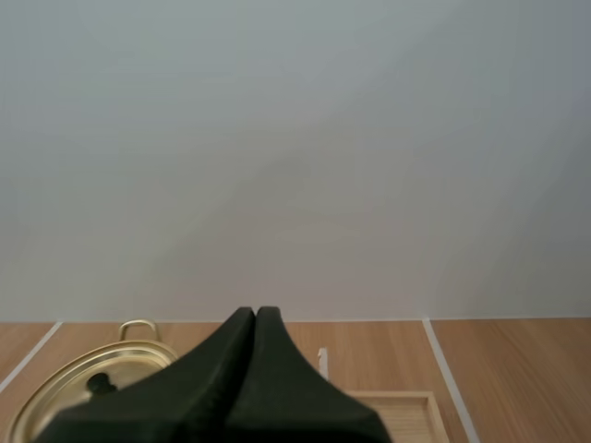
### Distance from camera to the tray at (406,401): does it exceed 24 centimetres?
Yes

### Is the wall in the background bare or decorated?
The wall is bare.

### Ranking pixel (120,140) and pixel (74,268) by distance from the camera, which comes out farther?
Pixel (74,268)

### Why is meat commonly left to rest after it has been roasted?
Resting helps the meat retain its juices when it is carved.

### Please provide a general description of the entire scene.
The view shows a wood-toned surface marked with white lines in front of a plain, pale wall. A gold-coloured, round lidded item with a black knob is at the lower left, and a light wooden tray-like object is to the right of centre. The dark gripper covers the lower middle of the view.

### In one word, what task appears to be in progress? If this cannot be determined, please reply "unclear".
Unclear

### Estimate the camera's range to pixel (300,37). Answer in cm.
38 centimetres

